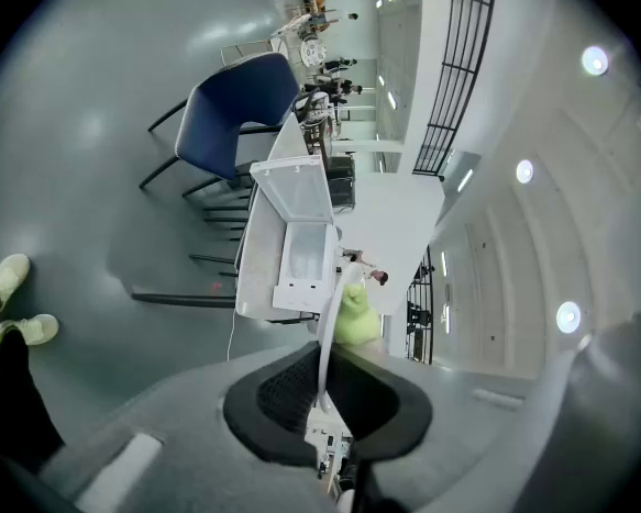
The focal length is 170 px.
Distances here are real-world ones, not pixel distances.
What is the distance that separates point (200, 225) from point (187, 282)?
0.423 meters

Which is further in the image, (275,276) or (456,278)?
(456,278)

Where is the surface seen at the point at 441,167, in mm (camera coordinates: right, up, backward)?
(3671, 2778, -4080)

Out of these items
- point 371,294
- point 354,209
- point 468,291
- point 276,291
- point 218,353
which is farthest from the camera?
point 468,291

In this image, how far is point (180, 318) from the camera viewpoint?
903 mm

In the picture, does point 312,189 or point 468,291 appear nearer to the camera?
point 312,189

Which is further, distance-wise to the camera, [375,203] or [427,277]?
[427,277]

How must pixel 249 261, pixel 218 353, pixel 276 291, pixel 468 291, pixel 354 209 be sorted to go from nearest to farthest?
pixel 249 261 < pixel 276 291 < pixel 218 353 < pixel 354 209 < pixel 468 291

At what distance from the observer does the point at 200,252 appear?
3.566 feet

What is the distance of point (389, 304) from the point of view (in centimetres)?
341.7

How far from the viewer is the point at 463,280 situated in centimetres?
533.7

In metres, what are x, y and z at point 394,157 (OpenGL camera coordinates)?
(2.197, 3.015, -4.372)

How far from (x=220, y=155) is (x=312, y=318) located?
2.049 meters

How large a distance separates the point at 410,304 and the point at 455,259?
3579 millimetres

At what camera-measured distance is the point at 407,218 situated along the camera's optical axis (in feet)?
12.884

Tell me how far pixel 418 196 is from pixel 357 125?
13.252 ft

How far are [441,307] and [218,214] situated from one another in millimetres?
8033

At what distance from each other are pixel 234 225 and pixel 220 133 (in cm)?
90.9

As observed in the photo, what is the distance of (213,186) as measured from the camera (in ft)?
3.827

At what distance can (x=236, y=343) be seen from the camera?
1489 mm

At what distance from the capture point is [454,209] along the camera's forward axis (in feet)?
16.672

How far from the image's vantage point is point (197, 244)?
3.457ft

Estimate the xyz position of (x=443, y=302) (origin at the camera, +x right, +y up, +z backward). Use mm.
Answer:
(5292, -1953, -5980)
